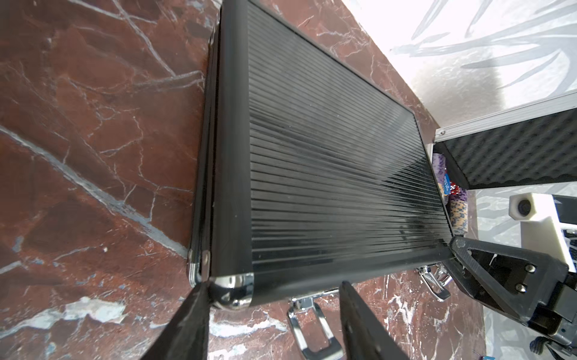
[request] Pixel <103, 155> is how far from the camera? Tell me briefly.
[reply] The distance between the lens and pixel <103, 155> is 5.7 in.
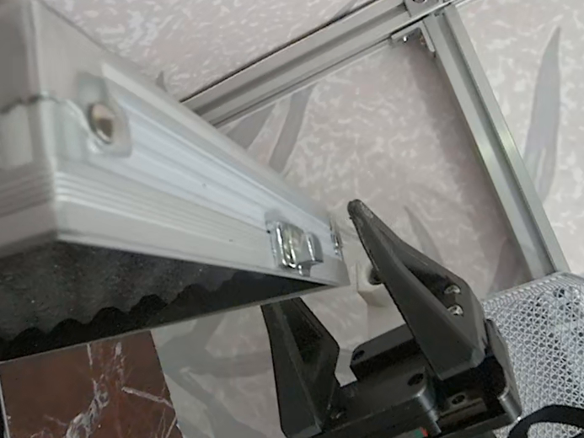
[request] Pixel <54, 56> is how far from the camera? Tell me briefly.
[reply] The distance between the lens and pixel <54, 56> is 2.8 in.
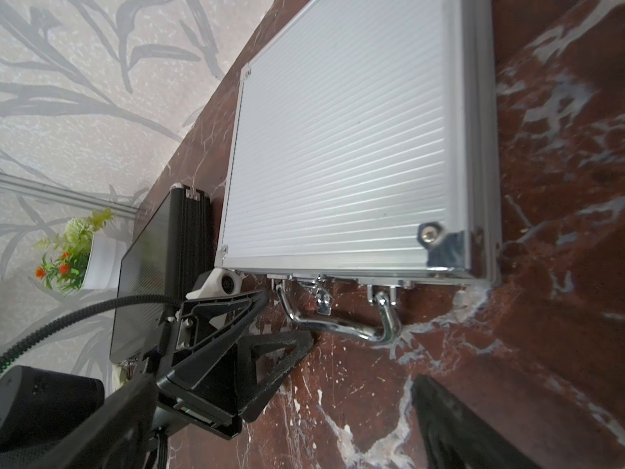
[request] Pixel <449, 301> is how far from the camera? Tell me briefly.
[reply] The distance between the lens and pixel <449, 301> is 6.6 in.
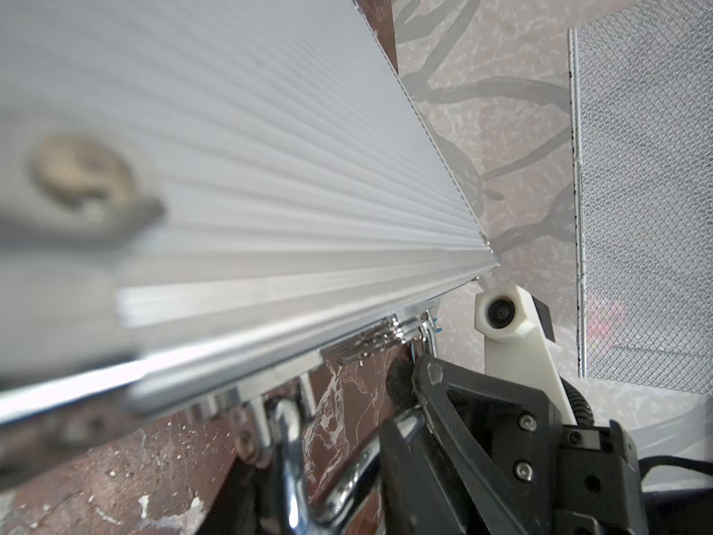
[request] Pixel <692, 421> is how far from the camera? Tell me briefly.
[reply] The distance between the lens and pixel <692, 421> is 15.9 in.
